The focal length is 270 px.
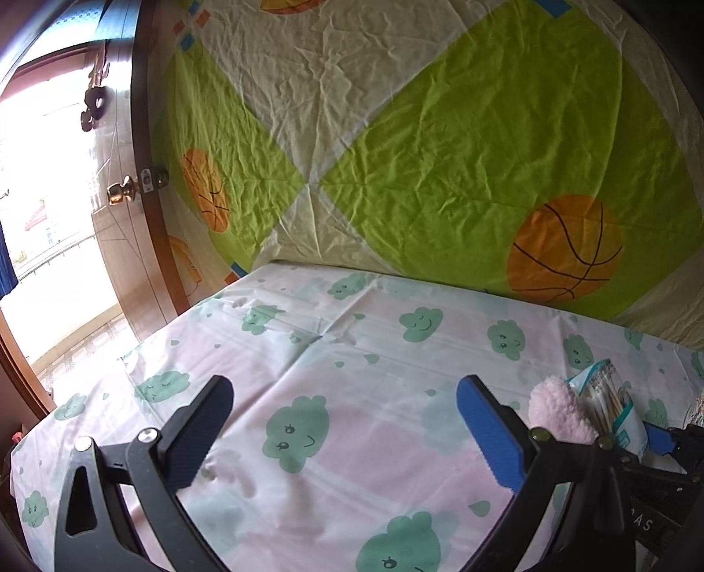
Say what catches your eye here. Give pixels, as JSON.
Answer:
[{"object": "puff", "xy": [559, 418]}, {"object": "swab bag", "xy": [616, 409]}]

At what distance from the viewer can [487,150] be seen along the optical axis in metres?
0.20

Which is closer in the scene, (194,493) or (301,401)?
(194,493)

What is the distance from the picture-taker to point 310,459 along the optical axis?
157mm

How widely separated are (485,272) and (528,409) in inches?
6.65

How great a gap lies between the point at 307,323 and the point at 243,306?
102mm

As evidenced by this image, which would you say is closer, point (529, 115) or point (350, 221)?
point (529, 115)

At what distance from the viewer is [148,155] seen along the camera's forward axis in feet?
1.35

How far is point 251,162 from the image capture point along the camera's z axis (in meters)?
0.34

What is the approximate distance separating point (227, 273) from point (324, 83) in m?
0.46

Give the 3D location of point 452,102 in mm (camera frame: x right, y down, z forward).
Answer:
(105, -193, 194)

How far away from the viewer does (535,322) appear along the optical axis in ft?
0.84

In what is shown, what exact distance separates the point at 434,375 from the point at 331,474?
12.0 centimetres

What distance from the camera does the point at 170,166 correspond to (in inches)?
17.73

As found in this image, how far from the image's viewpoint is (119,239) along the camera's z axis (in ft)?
1.96

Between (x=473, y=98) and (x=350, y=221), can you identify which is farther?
(x=350, y=221)

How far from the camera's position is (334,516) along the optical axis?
12.0cm

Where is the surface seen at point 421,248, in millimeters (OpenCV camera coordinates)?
(91, -61, 305)
